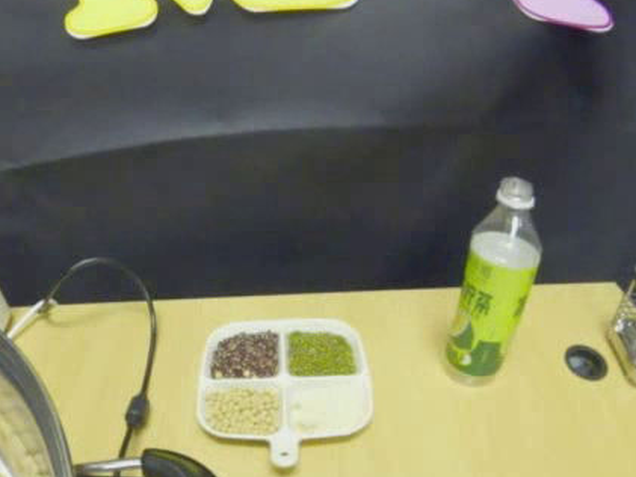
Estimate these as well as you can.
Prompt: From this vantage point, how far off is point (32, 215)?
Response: 22.7 inches

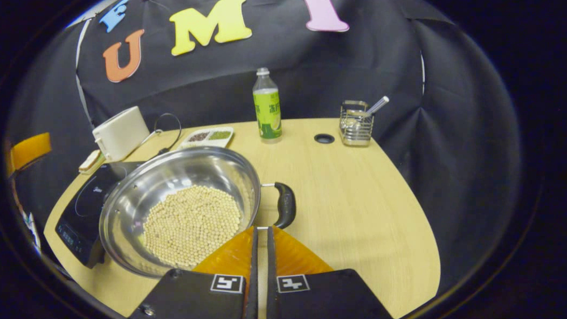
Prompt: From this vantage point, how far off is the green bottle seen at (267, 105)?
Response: 15.4 inches

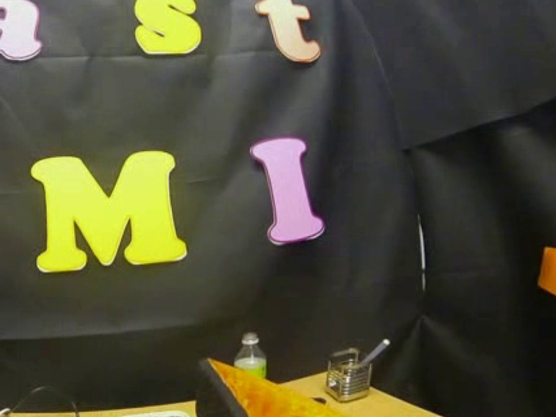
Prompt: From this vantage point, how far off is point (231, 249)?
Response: 39.1 inches

